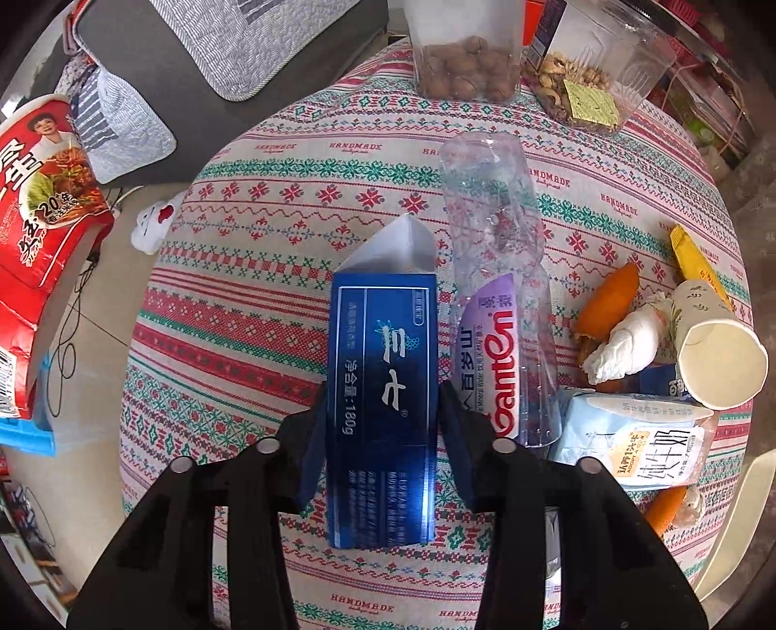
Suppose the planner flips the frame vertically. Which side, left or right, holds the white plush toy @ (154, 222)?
left
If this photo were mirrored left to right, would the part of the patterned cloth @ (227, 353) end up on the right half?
yes
